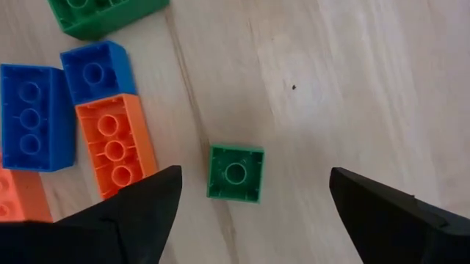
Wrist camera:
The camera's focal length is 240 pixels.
Query: From the camera's viewpoint, should the small green block at pixel (x=235, y=174) be moved left or right to close the sideways gap to the orange block at pixel (x=116, y=149)?
Result: Left
Query: If the orange block at pixel (x=116, y=149) were pushed to the right in the image, would it end up nearer the photo's centre?
Result: Yes
